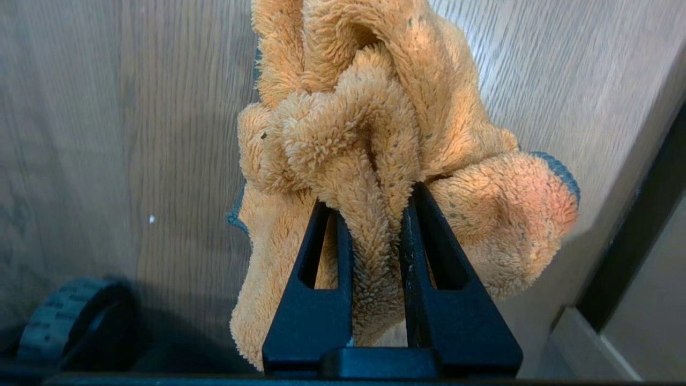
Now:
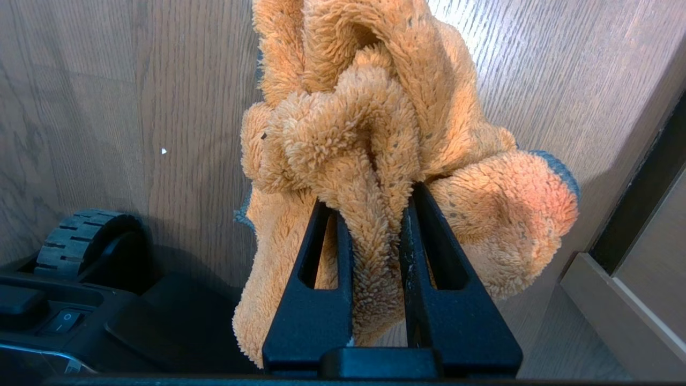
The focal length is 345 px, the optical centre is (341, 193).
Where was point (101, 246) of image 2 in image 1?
[87, 321]
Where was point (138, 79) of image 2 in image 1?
[125, 153]
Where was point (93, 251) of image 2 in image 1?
[79, 328]
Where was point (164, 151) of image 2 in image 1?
[152, 219]
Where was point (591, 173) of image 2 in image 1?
[574, 231]
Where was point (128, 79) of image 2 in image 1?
[116, 152]
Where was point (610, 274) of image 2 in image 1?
[597, 332]
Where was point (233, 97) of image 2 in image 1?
[220, 168]
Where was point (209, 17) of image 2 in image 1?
[195, 95]
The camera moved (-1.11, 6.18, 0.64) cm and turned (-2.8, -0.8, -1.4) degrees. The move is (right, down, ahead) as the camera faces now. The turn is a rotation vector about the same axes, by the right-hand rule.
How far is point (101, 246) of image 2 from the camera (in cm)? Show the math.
Match in image 1: (87, 321)
Lens distortion: small
With the camera's turn undone = (87, 321) rotated by (2.8, 0.8, 1.4) degrees = (96, 295)
Shift in y = 295 - 246 = 49 px
Pixels from centre = 295 - 193 = 102 px
Depth = (focal length · move down - pixels from centre · move ahead) / shift = (345 · 6.18 - 102 · 0.64) / 49 = (2132.1 - 65.28) / 49 = 2066.82 / 49 = 42.2 cm
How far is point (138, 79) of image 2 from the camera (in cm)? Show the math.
Match in image 1: (125, 153)
Lens distortion: small
With the camera's turn undone = (125, 153) rotated by (2.8, 0.8, 1.4) degrees = (131, 131)
Shift in y = 131 - 79 = 52 px
Pixels from centre = 131 - 193 = -62 px
Depth = (focal length · move down - pixels from centre · move ahead) / shift = (345 · 6.18 - (-62) · 0.64) / 52 = (2132.1 - (-39.68)) / 52 = 2171.78 / 52 = 41.8 cm
